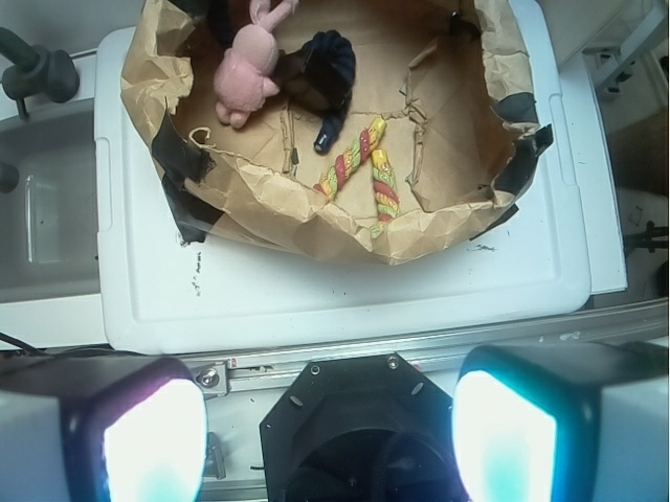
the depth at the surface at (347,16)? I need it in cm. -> Roughly 30.6 cm.
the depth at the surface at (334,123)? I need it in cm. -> Roughly 30.0 cm.
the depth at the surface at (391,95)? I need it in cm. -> Roughly 30.8 cm.
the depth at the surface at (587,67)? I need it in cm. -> Roughly 32.3 cm.
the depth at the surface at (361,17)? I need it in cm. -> Roughly 30.6 cm.
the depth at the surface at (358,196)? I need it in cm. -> Roughly 29.9 cm.
